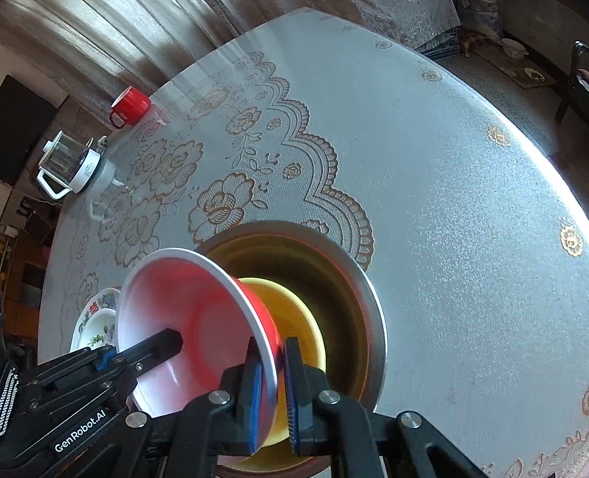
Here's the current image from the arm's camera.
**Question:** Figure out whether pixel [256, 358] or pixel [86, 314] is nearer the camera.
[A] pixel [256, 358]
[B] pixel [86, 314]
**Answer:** [A] pixel [256, 358]

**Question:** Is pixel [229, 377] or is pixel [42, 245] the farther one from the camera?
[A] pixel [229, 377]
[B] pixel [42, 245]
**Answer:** [B] pixel [42, 245]

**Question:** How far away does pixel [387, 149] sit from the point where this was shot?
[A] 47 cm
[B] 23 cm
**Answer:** [B] 23 cm

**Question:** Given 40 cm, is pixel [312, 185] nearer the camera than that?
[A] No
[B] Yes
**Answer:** [B] Yes

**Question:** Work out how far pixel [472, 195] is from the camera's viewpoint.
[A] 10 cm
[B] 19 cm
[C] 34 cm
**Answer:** [B] 19 cm

